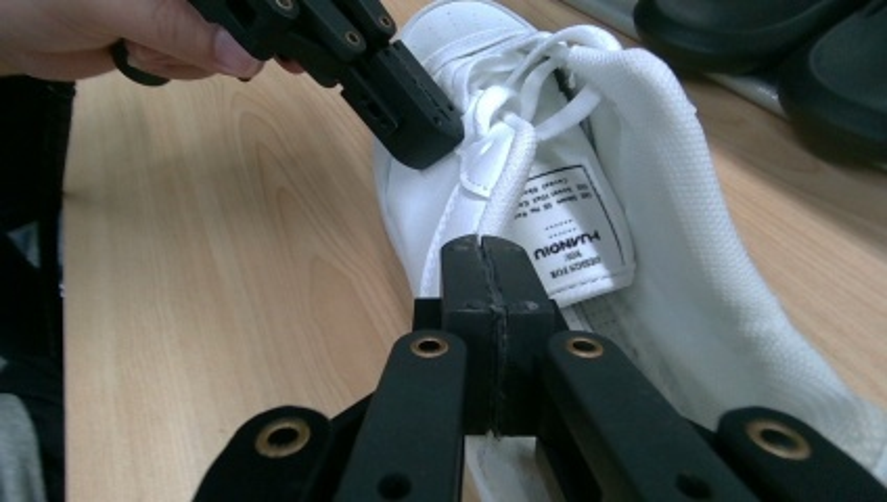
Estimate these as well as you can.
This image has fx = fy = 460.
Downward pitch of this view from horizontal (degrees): 54
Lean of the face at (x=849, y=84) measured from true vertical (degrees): 89
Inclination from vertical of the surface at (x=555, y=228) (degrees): 59
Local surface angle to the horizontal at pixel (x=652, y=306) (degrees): 68
